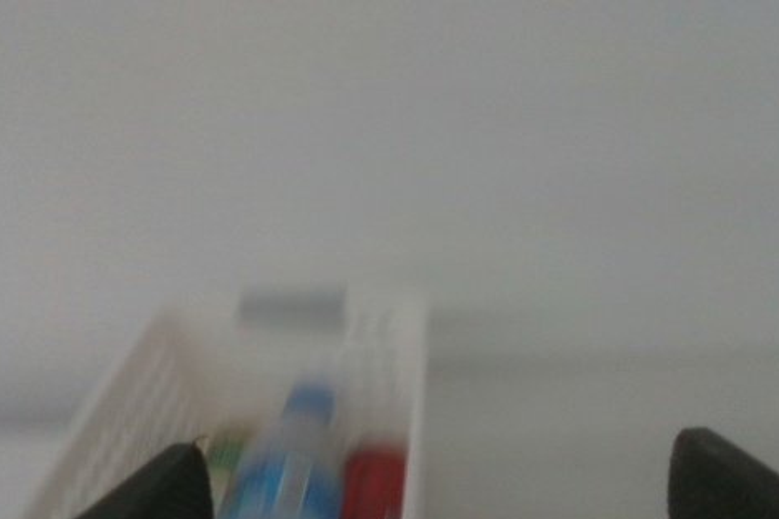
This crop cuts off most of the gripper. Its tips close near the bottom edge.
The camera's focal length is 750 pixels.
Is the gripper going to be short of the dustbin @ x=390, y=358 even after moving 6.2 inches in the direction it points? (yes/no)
Yes.

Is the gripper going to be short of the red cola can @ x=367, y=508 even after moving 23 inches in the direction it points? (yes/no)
No.

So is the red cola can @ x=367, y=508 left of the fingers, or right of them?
That's left.

